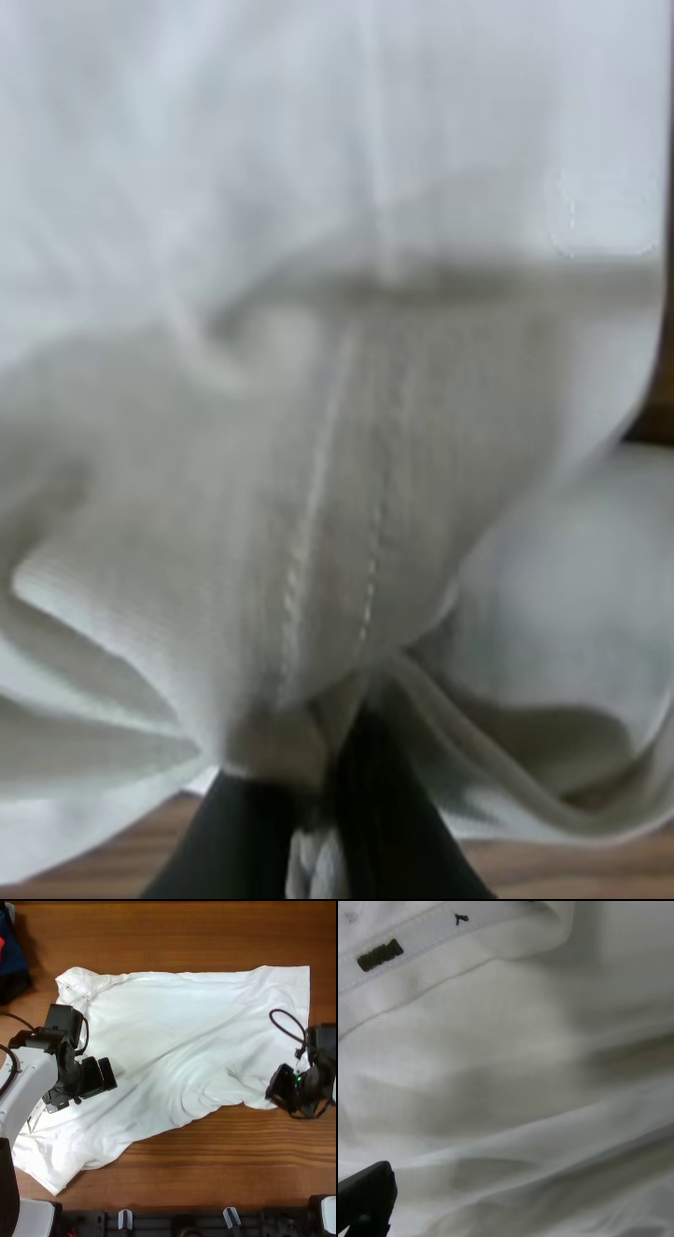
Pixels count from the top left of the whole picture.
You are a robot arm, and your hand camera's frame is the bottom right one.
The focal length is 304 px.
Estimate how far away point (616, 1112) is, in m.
0.141
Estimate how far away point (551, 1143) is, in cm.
14.4
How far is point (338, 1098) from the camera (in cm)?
11.9
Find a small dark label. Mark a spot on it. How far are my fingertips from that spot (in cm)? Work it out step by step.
Where the fingertips would meet: at (540, 1177), depth ≈ 9.5 cm
Small dark label: at (380, 954), depth ≈ 9.8 cm
Forward = object depth - fingertip depth = 9.8 - 9.5 = 0.3 cm
Right of the fingertips ≈ -5.2 cm
Down from the fingertips ≈ -7.1 cm
Distance = √(forward² + right² + down²) = √(0.3² + (-5.2)² + (-7.1)²) = 8.8 cm
